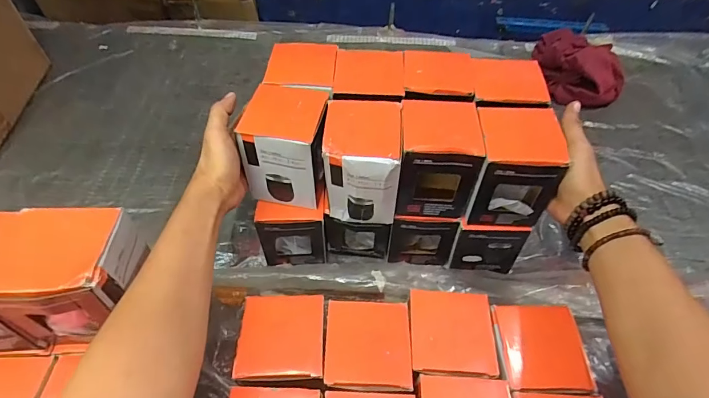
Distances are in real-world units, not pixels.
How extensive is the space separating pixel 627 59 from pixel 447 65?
77.6cm

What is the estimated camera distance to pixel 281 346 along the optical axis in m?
0.424

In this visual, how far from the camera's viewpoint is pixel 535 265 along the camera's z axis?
620 millimetres

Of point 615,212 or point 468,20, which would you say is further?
point 468,20

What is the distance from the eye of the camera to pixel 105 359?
0.951 ft

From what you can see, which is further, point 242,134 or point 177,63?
point 177,63

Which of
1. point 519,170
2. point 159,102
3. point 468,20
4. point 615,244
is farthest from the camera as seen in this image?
point 468,20

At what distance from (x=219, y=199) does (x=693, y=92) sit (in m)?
1.127

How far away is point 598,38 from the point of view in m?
1.074

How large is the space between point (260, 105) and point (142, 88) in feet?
1.822

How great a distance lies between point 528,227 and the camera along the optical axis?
52.5 cm

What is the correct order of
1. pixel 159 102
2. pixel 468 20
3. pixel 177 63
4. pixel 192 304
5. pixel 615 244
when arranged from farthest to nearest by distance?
pixel 468 20, pixel 177 63, pixel 159 102, pixel 615 244, pixel 192 304

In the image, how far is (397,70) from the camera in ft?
1.737

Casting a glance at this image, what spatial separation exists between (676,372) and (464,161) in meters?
0.257

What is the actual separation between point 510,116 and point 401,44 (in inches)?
25.39

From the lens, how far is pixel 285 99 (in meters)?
0.488

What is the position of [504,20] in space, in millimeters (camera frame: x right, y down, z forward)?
(627, -746, 1692)

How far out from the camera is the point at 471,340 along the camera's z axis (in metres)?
0.434

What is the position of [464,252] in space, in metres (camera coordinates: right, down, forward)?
(0.157, 0.076, 0.581)

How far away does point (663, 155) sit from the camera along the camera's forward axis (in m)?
0.807

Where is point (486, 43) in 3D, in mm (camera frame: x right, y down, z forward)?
(335, -395, 1030)

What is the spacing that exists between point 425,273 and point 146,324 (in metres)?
0.347

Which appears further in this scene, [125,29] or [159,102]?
[125,29]
